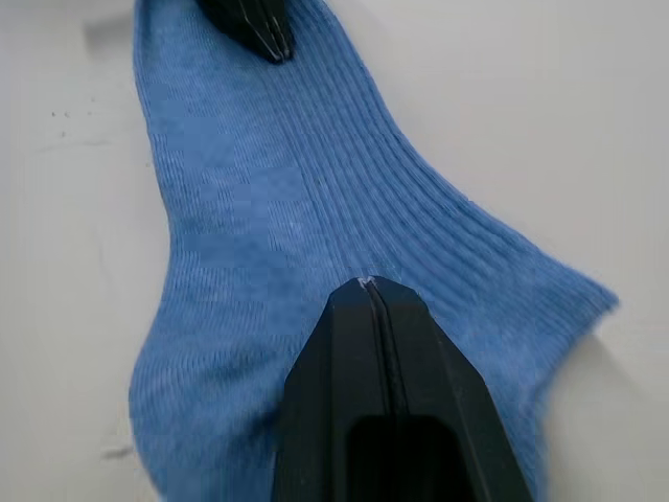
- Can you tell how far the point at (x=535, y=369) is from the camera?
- Roughly 8.3 cm
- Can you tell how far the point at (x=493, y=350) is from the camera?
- Roughly 8.7 cm
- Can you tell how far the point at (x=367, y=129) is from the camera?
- Roughly 12.7 cm
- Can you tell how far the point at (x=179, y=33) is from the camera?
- Roughly 15.8 cm
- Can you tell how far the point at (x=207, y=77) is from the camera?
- Roughly 14.8 cm
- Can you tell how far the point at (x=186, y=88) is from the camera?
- Roughly 14.6 cm
